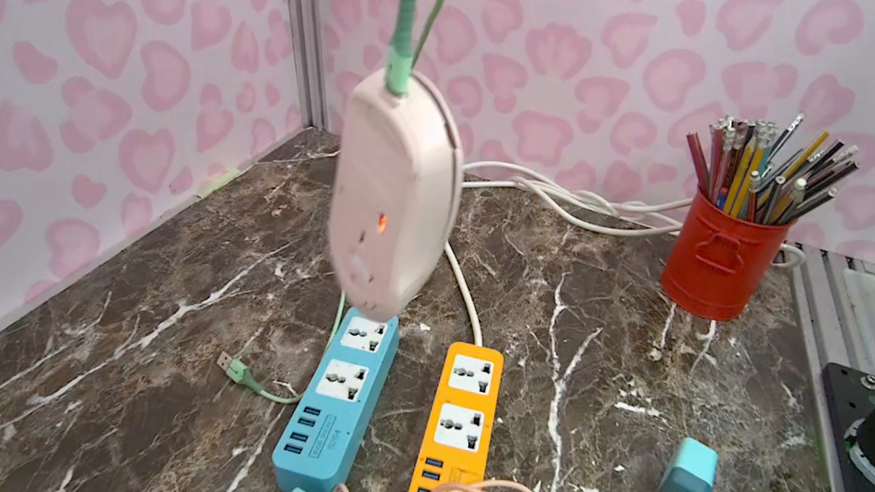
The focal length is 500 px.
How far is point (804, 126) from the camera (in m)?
0.597
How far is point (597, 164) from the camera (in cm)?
72.4
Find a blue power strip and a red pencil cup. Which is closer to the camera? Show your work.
Blue power strip: pixel (320, 442), depth ≈ 36.5 cm
Red pencil cup: pixel (726, 250), depth ≈ 49.2 cm
Compare the depths: 36.5 < 49.2
Answer: blue power strip
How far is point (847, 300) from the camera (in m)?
0.580
